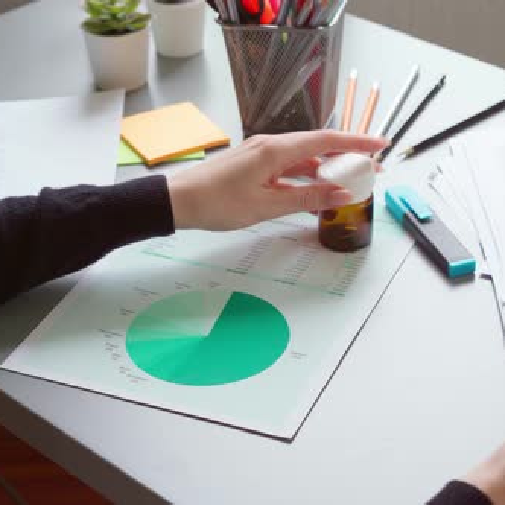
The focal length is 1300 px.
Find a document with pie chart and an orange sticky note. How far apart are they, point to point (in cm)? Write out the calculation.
Document with pie chart: pixel (218, 321), depth ≈ 83.8 cm
Orange sticky note: pixel (171, 133), depth ≈ 101.5 cm
Gap across the image ≈ 14.7 cm
Depth gap = 101.5 − 83.8 = 17.7 cm
Distance = √(gap across the image² + depth gap²) = √(14.7² + 17.7²) = 23.0 cm
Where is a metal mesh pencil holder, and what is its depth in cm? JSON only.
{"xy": [283, 75], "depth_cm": 99.5}
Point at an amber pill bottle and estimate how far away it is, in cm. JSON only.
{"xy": [355, 213], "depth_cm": 89.8}
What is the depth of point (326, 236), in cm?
90.6
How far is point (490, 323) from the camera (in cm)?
84.3
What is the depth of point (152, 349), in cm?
82.0
